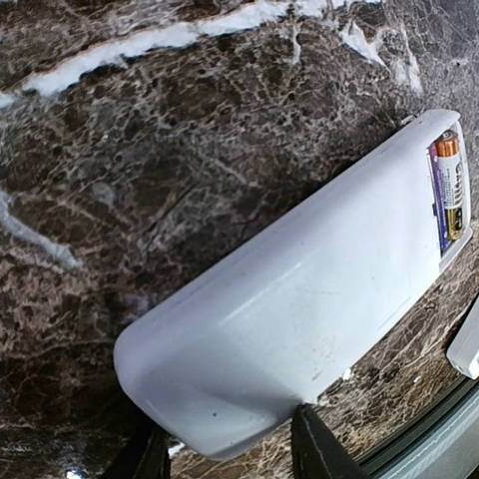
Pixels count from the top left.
Question: The gold battery located at (447, 145) - right of the hand or not? Yes or no?
Answer: yes

Question: Measured only along the gripper's pointing direction, how far away from the fingertips is the gold battery located at (447, 145)?
Answer: 3.3 centimeters

Question: Where is the gold battery located at (447, 145) vertically relative to where my hand is pointing, in the wrist camera image?
Answer: up by 7.8 centimeters

